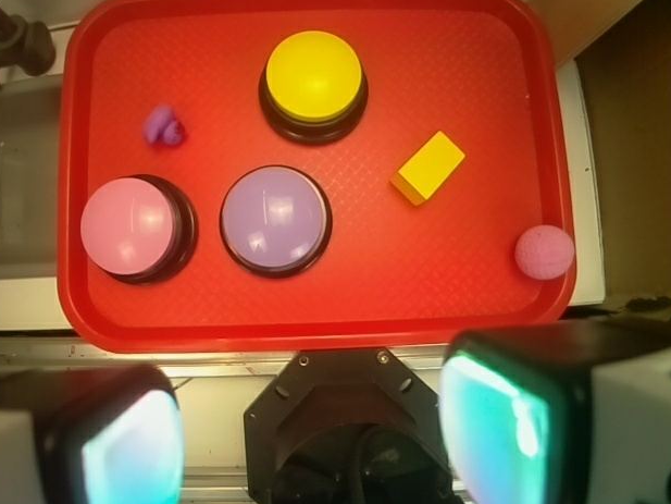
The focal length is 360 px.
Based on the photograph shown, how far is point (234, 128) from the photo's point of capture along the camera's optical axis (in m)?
0.28

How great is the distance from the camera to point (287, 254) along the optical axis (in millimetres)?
247

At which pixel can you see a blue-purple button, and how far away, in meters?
(276, 217), 0.244 meters

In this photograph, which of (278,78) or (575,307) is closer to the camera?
(278,78)

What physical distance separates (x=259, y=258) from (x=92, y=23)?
241 mm

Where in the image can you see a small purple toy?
[164, 126]

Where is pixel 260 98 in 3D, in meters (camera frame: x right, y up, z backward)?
(-0.058, 0.120, -0.276)

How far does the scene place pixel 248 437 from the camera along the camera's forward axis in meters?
0.24

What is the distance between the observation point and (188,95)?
0.28 m

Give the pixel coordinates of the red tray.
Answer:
[420,285]

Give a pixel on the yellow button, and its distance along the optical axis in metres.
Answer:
(313,75), 0.252 metres

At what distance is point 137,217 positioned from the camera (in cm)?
23.3

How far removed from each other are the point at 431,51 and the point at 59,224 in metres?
0.33

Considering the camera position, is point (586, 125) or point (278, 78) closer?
point (278, 78)

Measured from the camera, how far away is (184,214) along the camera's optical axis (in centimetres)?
25.5

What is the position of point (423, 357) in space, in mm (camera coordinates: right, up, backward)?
(68, -81, -277)

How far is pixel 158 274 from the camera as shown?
24.8 cm

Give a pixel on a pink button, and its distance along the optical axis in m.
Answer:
[128,225], 0.232 m

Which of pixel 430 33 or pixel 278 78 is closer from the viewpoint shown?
pixel 278 78

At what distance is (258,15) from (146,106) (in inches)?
4.69

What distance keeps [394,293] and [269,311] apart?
9.7cm

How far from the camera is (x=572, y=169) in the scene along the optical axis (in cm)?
30.5

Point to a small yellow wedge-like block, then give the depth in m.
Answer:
(429, 168), 0.270 m
